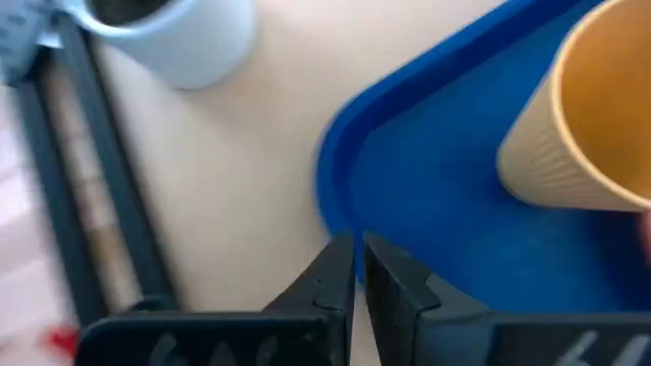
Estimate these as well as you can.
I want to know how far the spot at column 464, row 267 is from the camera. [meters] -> ~0.244 meters
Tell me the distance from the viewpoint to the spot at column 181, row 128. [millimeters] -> ~287 millimeters
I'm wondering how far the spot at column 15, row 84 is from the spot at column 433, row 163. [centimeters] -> ~37.5 centimeters
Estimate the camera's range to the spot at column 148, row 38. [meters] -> ~0.224 meters
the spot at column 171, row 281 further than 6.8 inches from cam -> Yes
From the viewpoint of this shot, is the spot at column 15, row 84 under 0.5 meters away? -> Yes
